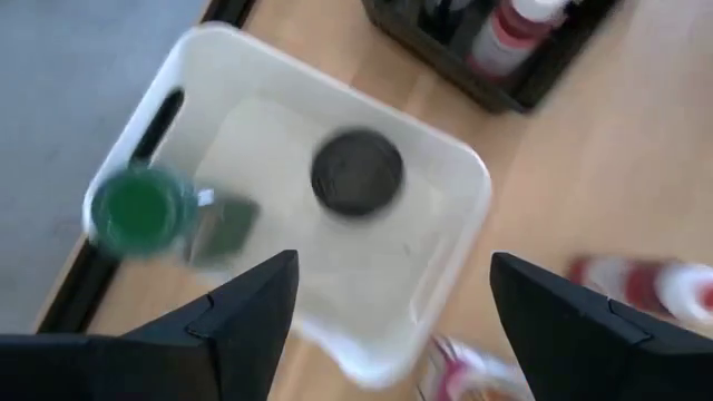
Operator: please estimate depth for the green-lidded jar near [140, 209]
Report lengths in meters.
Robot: 0.161 meters from the camera.
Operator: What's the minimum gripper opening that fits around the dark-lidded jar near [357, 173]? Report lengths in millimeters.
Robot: 42 millimeters wide.
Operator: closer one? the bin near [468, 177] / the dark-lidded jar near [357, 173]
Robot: The closer one is the dark-lidded jar.
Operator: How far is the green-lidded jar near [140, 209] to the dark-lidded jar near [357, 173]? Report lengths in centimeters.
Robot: That's roughly 9.9 centimeters.
